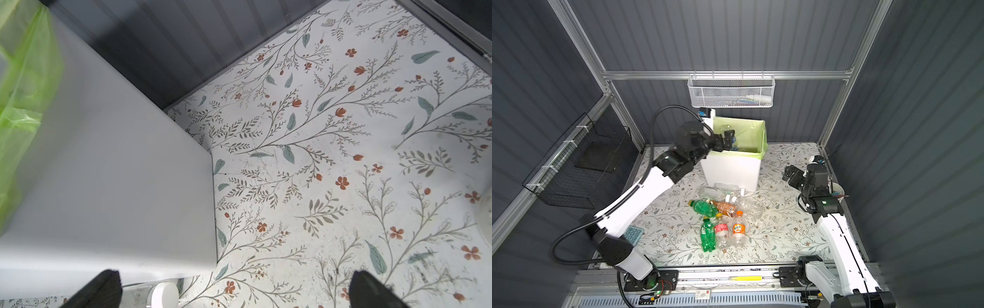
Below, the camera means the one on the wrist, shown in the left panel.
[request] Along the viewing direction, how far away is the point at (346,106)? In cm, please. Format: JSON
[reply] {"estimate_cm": 36.8}
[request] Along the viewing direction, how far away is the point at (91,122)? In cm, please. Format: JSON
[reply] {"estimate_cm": 21.4}
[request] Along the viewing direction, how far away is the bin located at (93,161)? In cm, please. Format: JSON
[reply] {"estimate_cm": 20.7}
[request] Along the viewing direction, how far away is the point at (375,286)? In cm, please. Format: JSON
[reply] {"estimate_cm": 8.3}
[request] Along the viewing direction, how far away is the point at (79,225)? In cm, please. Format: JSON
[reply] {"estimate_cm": 18.4}
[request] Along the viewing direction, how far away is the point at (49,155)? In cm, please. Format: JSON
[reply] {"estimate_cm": 17.4}
